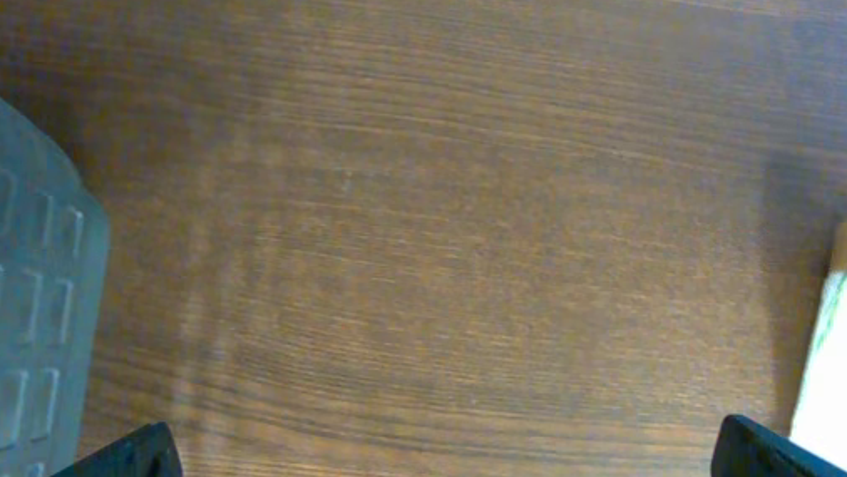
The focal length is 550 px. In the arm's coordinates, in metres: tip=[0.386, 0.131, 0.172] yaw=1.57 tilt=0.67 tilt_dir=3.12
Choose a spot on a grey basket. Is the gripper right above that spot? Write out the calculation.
Grey basket: pixel (10, 233)
Where the gripper would land: (440, 400)
Offset right in the image ≈ -0.161 m
Offset up in the image ≈ 0.062 m
Image right, in the arm's axes = (cos(yaw), sin(yaw)) = (cos(1.57), sin(1.57)) = (0.001, 1.000)
Image up, in the arm's axes = (-sin(yaw), cos(yaw)) = (-1.000, 0.001)
Move = offset right · image right + offset up · image up = -0.161 · (0.001, 1.000) + 0.062 · (-1.000, 0.001) = (-0.062, -0.161) m
Target = tip + move = (0.386, 0.131) + (-0.062, -0.161) = (0.324, -0.030) m
Length of the move = √((-0.062)² + (-0.161)²) = 0.173 m
Lined up (within 0.02 m)? 0.173 ≥ 0.02, so no
